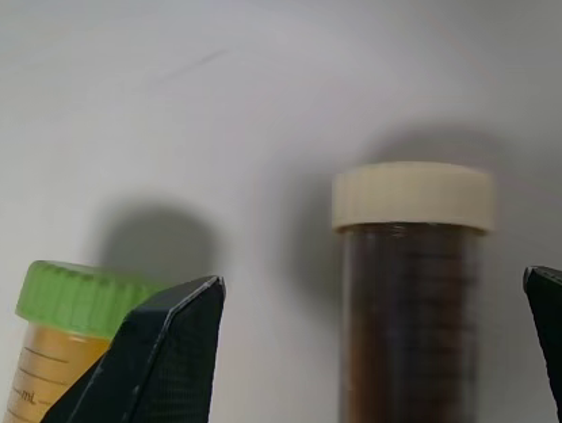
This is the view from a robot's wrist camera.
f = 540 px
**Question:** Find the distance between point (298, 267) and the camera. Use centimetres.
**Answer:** 13.7 centimetres

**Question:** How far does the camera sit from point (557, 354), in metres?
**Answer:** 0.083 metres

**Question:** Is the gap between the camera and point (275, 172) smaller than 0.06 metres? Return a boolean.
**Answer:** False

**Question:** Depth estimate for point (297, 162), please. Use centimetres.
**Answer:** 14.4 centimetres

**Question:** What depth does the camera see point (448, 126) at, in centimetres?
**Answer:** 13.8 centimetres

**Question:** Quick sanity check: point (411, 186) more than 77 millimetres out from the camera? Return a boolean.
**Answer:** True

